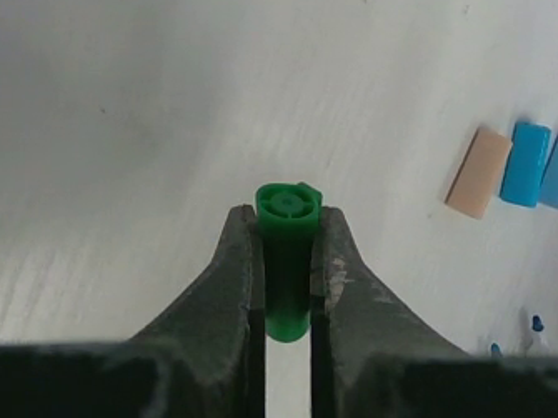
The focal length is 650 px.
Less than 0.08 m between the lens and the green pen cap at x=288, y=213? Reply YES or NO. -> NO.
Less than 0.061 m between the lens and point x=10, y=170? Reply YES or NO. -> NO.
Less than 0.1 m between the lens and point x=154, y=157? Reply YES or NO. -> NO.
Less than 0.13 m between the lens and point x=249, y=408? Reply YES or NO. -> YES.
